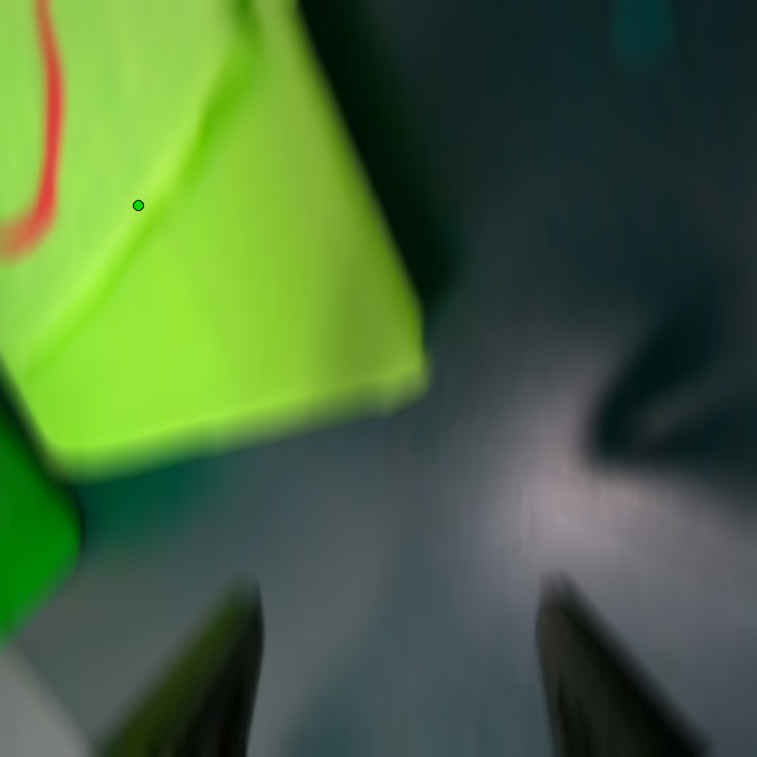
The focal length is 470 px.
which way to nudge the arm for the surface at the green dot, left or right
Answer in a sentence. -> Horizontally, the surface at the green dot is offset from the gripper to the left.
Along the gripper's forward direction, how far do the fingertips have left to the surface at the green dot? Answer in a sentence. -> Counting only the direction the gripper points, the surface at the green dot is ahead of the jaw tips by 6.6 cm.
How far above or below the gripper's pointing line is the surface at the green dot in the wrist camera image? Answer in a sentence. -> The up/down move of the end effector in its own frame that lines it up with the surface at the green dot is 6.7 cm up.
